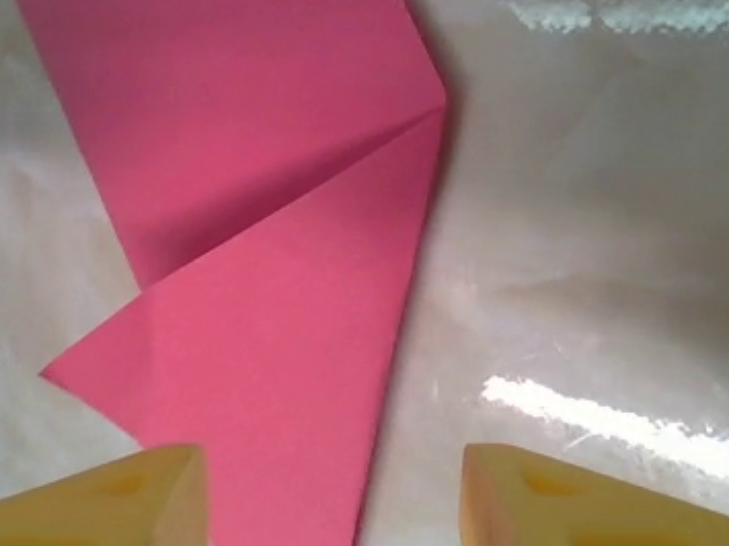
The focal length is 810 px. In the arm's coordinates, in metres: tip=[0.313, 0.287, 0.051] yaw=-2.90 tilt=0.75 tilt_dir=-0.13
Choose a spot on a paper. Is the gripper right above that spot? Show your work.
Paper: pixel (231, 25)
Spot straight below the gripper: (509, 367)
Error right in the picture ~ -0.057 m
Error up in the picture ~ 0.051 m
Picture right, in the arm's axes = (cos(yaw), sin(yaw)) = (cos(-2.90), sin(-2.90)) = (-0.971, -0.239)
Picture up, in the arm's axes = (-sin(yaw), cos(yaw)) = (0.239, -0.971)
Move = error right * picture right + error up * picture up = -0.057 * (-0.971, -0.239) + 0.051 * (0.239, -0.971) = (0.068, -0.036) m
Goal = tip + move = (0.313, 0.287) + (0.068, -0.036) = (0.381, 0.251) m
Distance to move = sqrt(0.068**2 + (-0.036)**2) = 0.077 m
Lined up (within 0.02 m)? 0.077 >= 0.02, so no
